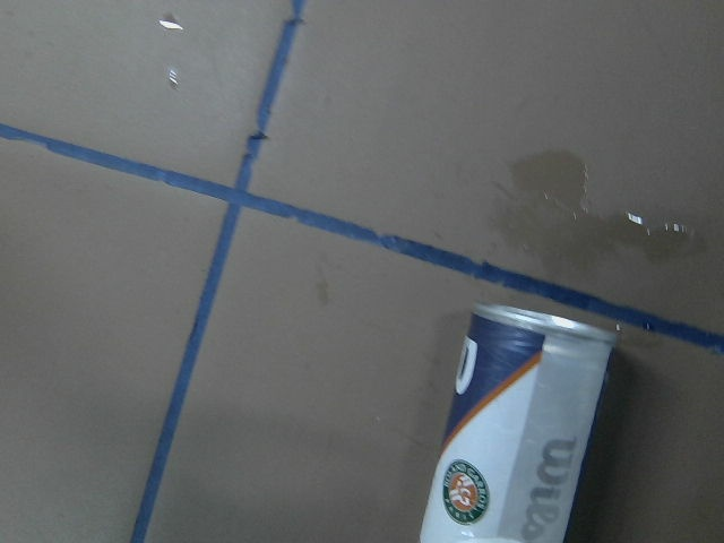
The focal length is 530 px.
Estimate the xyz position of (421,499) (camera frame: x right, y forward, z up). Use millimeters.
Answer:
(37, 332, -142)

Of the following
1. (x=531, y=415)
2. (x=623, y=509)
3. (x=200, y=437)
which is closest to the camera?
(x=531, y=415)

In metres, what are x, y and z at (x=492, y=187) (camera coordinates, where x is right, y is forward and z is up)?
(0.081, 0.327, 0.054)

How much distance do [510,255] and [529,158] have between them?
60 mm

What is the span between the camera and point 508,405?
254 millimetres

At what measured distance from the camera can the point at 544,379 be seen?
250 mm

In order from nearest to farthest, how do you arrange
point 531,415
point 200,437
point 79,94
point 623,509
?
1. point 531,415
2. point 623,509
3. point 200,437
4. point 79,94

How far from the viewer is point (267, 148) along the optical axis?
35.9cm

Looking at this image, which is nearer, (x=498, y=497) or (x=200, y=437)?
(x=498, y=497)

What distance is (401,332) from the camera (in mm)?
337

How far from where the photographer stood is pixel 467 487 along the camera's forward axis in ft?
0.858

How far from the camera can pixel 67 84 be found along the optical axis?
0.394 metres

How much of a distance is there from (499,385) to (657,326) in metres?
0.118

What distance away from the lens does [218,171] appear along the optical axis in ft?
1.201

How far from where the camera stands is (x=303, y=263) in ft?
1.154

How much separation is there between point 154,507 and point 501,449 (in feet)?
0.847

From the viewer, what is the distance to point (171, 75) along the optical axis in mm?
376

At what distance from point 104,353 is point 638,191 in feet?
1.224

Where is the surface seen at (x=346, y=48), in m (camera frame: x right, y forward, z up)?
(-0.011, 0.349, 0.150)

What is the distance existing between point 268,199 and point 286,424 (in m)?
0.152

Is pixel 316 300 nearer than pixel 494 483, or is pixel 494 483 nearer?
pixel 494 483

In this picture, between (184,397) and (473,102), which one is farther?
(184,397)

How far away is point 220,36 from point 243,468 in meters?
0.300
